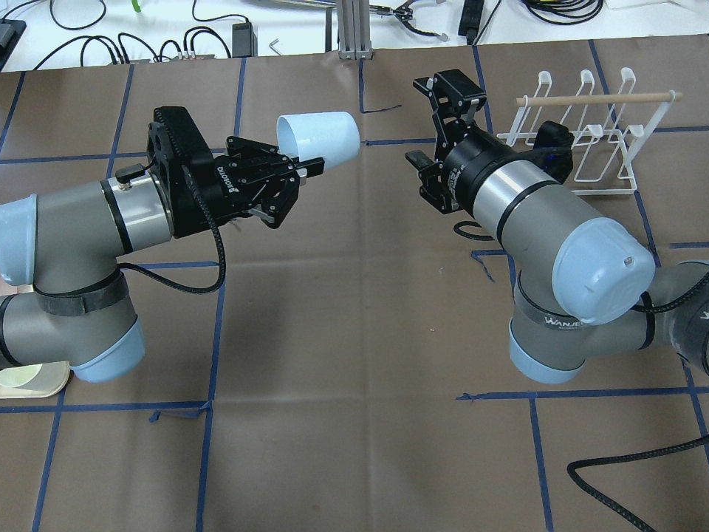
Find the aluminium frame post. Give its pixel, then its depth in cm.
(354, 44), 103.6 cm
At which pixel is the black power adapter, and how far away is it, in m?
(244, 46), 1.184 m
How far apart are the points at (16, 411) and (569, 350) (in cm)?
81.2
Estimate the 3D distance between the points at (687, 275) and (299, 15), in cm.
107.4
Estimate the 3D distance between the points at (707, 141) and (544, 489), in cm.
69.8
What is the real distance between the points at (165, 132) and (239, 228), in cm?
46.2
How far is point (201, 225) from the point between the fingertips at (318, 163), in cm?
15.9
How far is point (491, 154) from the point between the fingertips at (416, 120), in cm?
16.2
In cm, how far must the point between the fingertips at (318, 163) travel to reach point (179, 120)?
17.5
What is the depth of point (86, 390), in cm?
81.1
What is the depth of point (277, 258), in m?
0.895
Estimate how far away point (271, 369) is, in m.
0.811
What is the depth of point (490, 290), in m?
0.850
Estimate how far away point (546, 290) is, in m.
0.433
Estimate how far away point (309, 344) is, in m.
0.831
